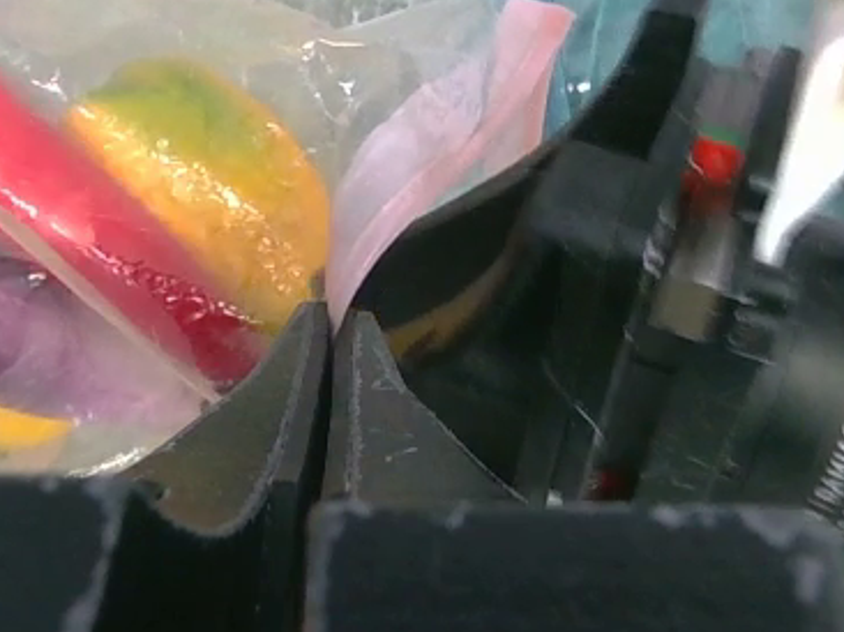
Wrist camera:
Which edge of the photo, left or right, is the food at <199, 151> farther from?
Right
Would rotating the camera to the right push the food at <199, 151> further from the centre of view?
Yes
